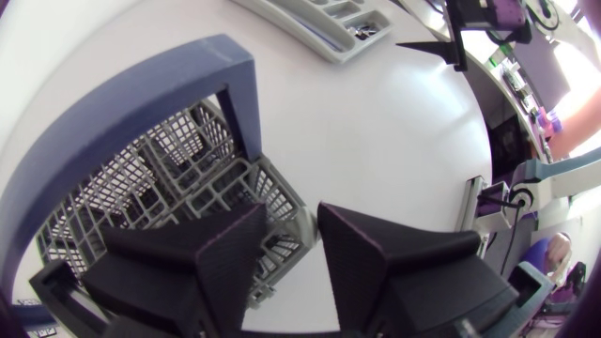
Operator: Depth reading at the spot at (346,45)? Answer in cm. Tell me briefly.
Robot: Its depth is about 36.3 cm.
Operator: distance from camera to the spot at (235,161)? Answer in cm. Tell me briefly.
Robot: Roughly 12.4 cm from the viewpoint.
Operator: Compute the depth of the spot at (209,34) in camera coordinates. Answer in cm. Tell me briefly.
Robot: Roughly 33.0 cm.
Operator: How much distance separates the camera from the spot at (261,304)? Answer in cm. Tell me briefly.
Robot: Close to 19.7 cm.
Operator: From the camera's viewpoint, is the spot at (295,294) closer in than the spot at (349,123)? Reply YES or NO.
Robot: YES
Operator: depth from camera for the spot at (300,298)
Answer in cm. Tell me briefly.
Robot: Looks like 20.8 cm.
